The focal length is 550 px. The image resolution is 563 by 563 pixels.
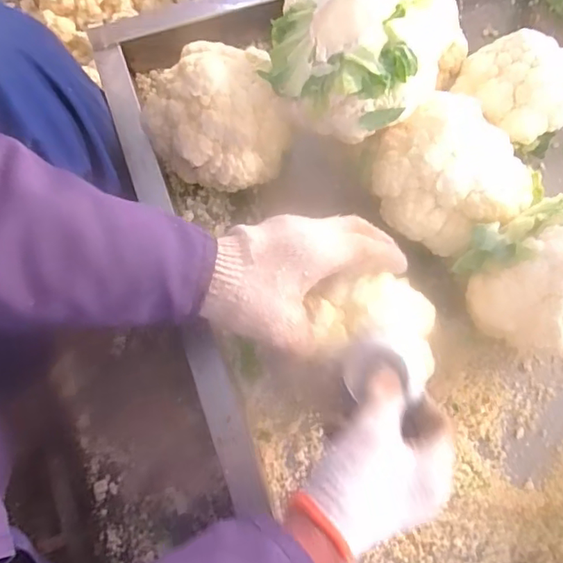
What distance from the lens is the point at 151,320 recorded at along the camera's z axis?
38.2cm

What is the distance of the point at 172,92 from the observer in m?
0.517

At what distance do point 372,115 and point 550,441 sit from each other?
1.180ft

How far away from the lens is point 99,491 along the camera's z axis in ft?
2.679

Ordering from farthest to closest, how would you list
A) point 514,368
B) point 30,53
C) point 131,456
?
point 131,456
point 514,368
point 30,53

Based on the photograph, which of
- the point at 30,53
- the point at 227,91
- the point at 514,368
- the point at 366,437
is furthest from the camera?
the point at 514,368

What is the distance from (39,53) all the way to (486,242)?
401 millimetres

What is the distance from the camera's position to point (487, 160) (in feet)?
1.616

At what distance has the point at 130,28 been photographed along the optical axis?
0.585 m

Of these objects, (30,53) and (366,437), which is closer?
(366,437)

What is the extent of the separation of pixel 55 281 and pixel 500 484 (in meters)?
0.430

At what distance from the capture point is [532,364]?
21.62 inches

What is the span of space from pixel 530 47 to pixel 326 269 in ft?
1.117

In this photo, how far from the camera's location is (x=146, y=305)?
14.54 inches

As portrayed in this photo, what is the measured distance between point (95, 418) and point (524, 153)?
69.5 cm

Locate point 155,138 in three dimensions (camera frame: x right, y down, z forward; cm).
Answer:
(-12.2, -13.9, 53.2)

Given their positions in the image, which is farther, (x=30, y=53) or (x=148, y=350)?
(x=148, y=350)

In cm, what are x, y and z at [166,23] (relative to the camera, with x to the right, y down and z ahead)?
(-12.4, -27.9, 59.0)

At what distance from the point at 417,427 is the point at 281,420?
0.187 m

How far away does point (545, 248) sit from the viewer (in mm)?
430

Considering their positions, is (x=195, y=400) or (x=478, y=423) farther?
(x=195, y=400)

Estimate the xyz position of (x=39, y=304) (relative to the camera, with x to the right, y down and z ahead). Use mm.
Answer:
(-156, 15, 360)

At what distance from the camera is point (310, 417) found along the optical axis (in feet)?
1.754
